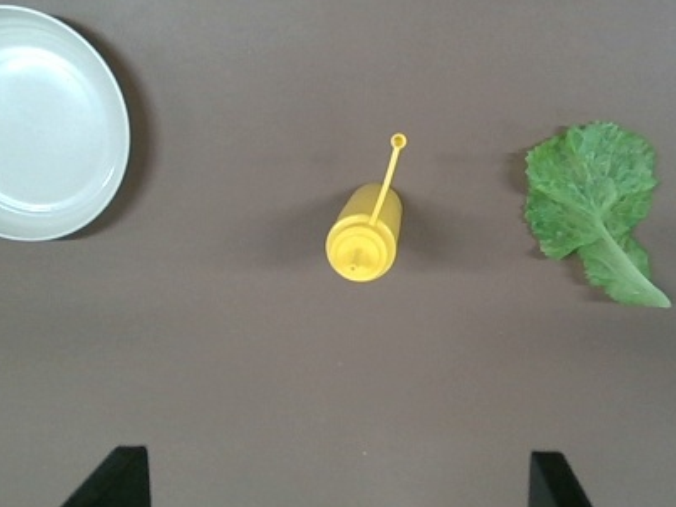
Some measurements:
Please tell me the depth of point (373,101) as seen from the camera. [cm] 54.9 cm from the camera.
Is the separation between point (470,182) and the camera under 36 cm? No.
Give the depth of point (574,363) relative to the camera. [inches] Its depth is about 23.2 in.
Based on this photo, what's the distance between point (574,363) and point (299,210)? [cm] About 29.0 cm.
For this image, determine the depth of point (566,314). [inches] 22.8 in or so.
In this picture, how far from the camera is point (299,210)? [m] It's about 0.582 m away.
